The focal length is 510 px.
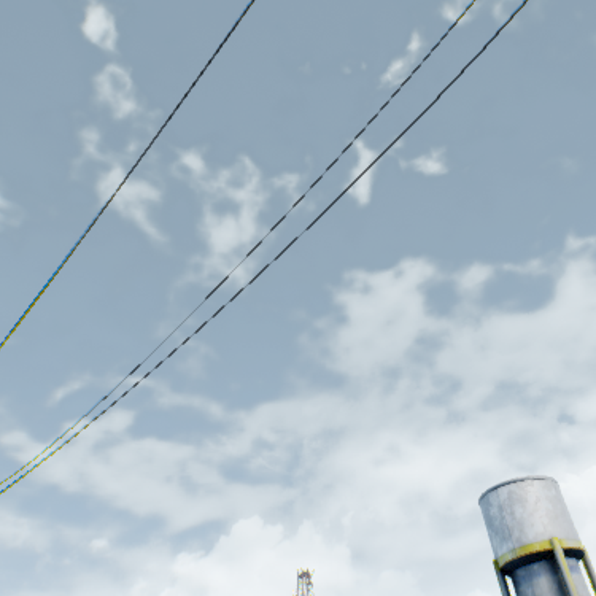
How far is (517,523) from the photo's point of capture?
75.9 feet

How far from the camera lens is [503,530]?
77.4 feet

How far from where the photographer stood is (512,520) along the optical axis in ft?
76.7

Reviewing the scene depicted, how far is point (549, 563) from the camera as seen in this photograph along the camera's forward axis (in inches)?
867

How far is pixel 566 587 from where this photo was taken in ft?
68.7
